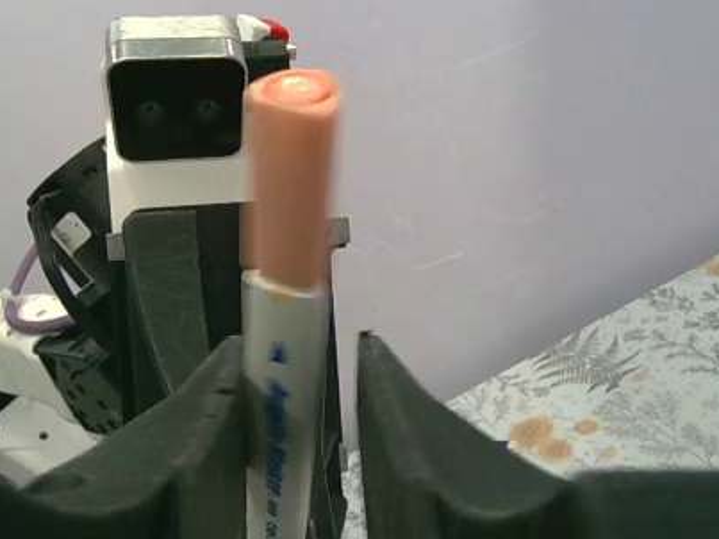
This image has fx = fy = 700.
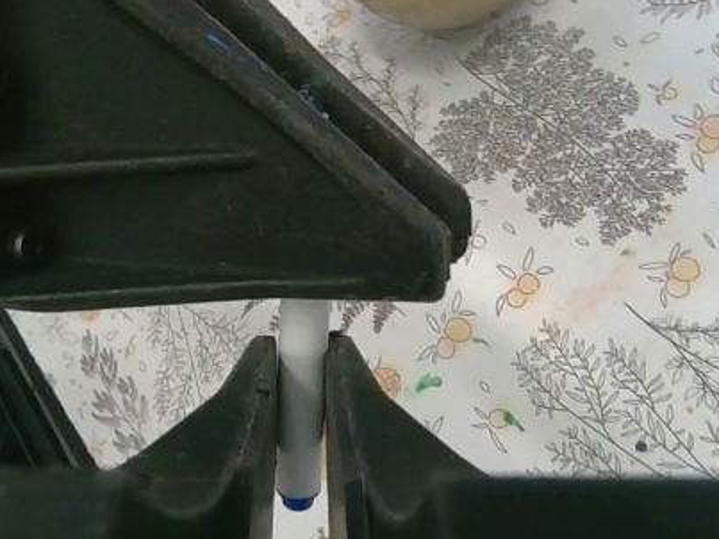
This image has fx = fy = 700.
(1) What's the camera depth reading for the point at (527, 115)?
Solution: Roughly 33.1 cm
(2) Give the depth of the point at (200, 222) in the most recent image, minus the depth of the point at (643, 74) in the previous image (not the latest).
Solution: -68.4 cm
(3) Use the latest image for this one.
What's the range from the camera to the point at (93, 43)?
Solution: Roughly 10.5 cm
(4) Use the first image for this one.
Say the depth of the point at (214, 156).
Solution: Roughly 23.0 cm
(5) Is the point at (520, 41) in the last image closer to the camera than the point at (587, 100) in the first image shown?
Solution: Yep
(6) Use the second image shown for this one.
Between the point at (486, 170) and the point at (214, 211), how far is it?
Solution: Roughly 23.9 cm
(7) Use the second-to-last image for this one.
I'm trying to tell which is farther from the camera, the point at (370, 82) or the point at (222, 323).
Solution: The point at (370, 82)
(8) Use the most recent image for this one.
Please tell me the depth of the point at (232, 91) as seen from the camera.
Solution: Roughly 10.4 cm
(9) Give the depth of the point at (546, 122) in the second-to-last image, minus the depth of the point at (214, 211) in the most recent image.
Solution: 67.9 cm
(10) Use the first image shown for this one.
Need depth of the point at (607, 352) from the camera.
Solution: Roughly 77.3 cm
